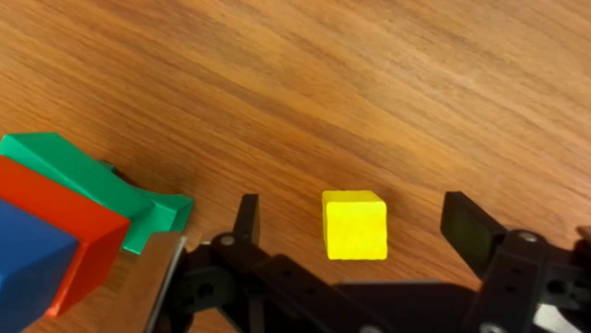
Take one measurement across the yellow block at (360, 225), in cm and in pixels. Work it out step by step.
True size: about 3.1 cm
Endpoints: (322, 225), (386, 225)
Size in pixels = 386 - 322 = 64 px
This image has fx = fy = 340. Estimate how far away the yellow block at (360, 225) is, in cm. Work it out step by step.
Distance from the camera = focal length * true size / size in pixels = 340 * 3.1 / 64 = 16.5 cm
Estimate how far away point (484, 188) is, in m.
0.192
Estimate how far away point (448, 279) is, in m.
0.198
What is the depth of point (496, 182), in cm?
19.2
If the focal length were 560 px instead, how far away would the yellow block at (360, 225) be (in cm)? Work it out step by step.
Distance from the camera = focal length * true size / size in pixels = 560 * 3.1 / 64 = 27.1 cm
